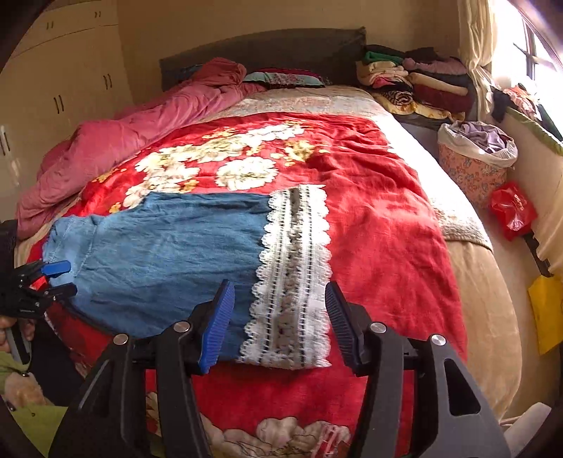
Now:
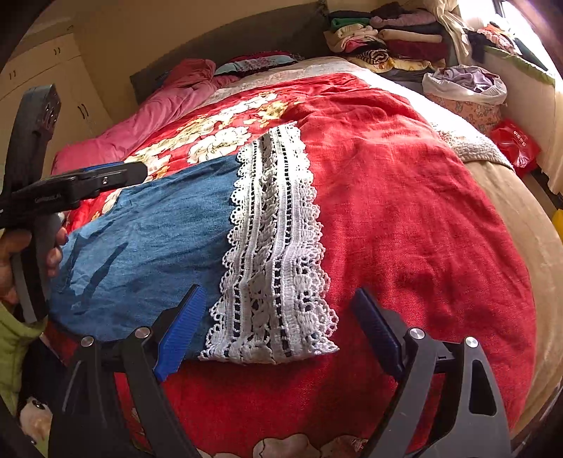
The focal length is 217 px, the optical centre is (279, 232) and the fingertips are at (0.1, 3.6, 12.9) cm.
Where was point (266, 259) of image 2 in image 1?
[293, 302]
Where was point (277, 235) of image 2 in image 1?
[300, 285]
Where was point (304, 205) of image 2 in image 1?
[320, 265]
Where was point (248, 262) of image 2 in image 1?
[277, 299]
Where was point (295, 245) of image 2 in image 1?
[313, 296]
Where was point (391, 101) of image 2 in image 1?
[403, 175]
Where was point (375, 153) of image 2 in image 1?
[377, 227]
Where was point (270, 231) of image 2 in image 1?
[295, 280]
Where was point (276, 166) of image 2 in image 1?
[302, 224]
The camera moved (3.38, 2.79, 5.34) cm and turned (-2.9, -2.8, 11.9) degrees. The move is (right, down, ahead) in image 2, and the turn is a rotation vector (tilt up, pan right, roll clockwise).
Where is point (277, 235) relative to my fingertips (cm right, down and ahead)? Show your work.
In image 1: (300, 285)
Lens distortion: small
Corrected for the turn = (300, 285) rotated by (2.9, 2.8, -11.9) degrees = (320, 267)
Parallax in x = 320 − 277 = 43 px
Pixels from centre = 320 − 279 = 41 px
Depth = (focal length × move right − pixels from centre × move ahead) ÷ parallax = (217 × 3.38 − 41 × 5.34) ÷ 43 = (733.46 − 218.94) ÷ 43 = 514.52 ÷ 43 = 12.0 cm
Right of the camera = (x − centre x) × depth ÷ focal length = (277 − 279) × 12.0 ÷ 217 = -0.1 cm
Down from the camera = (y − centre y) × depth ÷ focal length = (235 − 232) × 12.0 ÷ 217 = 0.2 cm
From the fingertips = (right, down, depth) − fingertips = (-0.1, 0.2, 12.0) − (0.1, 3.6, 12.9) = (-0.2, -3.4, -0.9) cm
Between the fingers? no
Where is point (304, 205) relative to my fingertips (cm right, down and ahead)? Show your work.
In image 1: (320, 265)
Lens distortion: small
Corrected for the turn = (320, 265) rotated by (2.9, 2.8, -11.9) degrees = (336, 244)
Parallax in y = 244 − 205 = 39 px
Pixels from centre = 244 − 232 = 12 px
Depth = (focal length × move down − pixels from centre × move ahead) ÷ parallax = (217 × 2.79 − 12 × 5.34) ÷ 39 = (605.43 − 64.08) ÷ 39 = 541.35 ÷ 39 = 13.9 cm
Right of the camera = (x − centre x) × depth ÷ focal length = (304 − 279) × 13.9 ÷ 217 = 1.6 cm
Down from the camera = (y − centre y) × depth ÷ focal length = (205 − 232) × 13.9 ÷ 217 = -1.7 cm
From the fingertips = (right, down, depth) − fingertips = (1.6, -1.7, 13.9) − (0.1, 3.6, 12.9) = (1.5, -5.3, 1.0) cm
Between the fingers? no
